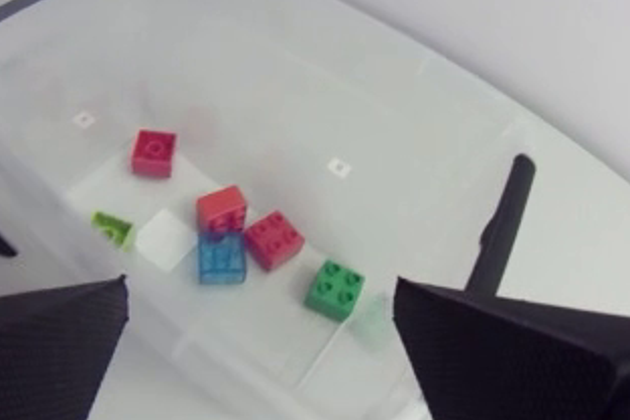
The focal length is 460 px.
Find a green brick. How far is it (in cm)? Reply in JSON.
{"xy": [336, 285], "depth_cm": 30.5}
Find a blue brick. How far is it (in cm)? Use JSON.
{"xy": [219, 245], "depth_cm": 32.0}
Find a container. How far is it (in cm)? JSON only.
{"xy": [156, 35], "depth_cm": 32.0}
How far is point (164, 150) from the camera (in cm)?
36.2
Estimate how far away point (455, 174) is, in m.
0.235
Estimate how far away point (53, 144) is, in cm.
31.5
